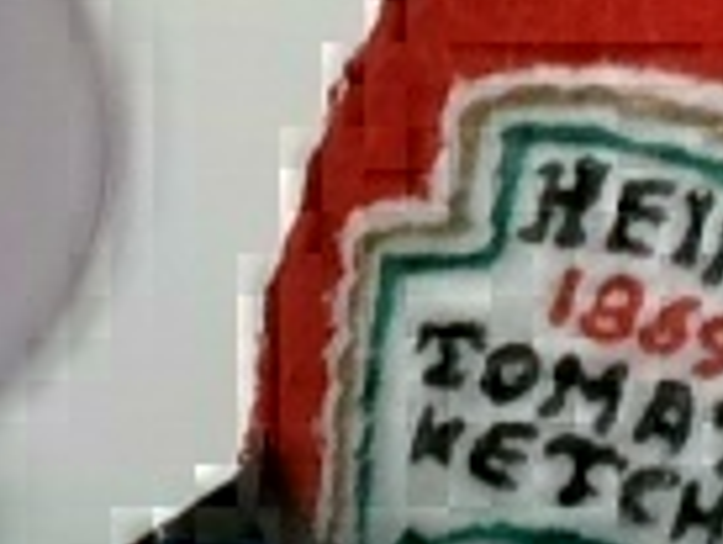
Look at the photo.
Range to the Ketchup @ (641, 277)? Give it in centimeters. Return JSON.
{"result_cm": 13.7}
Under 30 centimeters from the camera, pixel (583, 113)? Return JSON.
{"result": true}
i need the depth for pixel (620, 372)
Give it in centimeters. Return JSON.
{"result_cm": 13.8}
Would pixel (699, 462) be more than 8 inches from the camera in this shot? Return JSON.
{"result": false}
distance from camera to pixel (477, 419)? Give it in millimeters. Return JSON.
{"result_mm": 139}
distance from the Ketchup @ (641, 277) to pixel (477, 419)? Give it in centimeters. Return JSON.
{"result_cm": 1.8}
